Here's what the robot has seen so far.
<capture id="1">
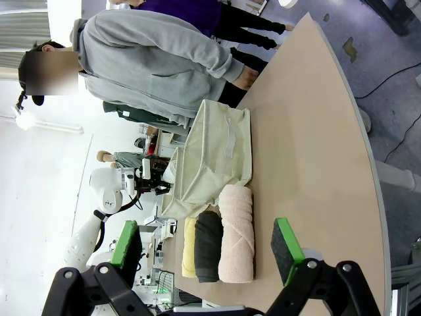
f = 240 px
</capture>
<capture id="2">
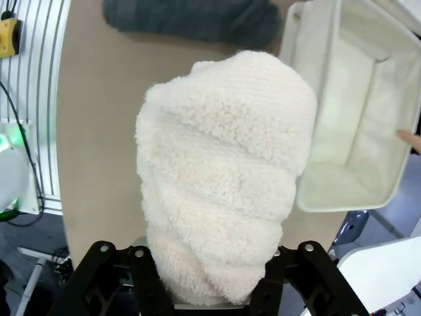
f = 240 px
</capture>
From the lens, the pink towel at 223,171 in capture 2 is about 78 millimeters away.
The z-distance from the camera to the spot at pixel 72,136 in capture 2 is 313 millimeters.
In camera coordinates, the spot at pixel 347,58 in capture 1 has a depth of 1266 millimeters.
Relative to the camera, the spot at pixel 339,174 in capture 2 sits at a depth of 384 millimeters.
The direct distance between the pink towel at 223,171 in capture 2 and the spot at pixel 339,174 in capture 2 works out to 381 millimeters.
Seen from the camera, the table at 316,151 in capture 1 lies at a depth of 376 millimeters.
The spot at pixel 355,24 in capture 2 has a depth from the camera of 274 millimeters.
